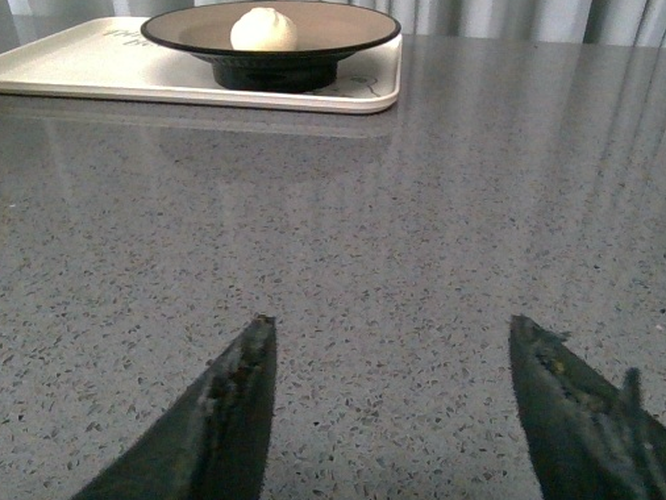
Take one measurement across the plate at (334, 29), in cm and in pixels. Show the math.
Actual size ≈ 15.7 cm
Opposite edges: (166, 46), (374, 46)
Size in pixels = 374 - 166 = 208 px
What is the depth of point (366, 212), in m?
0.282
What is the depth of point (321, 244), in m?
0.254
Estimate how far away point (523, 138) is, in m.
0.378
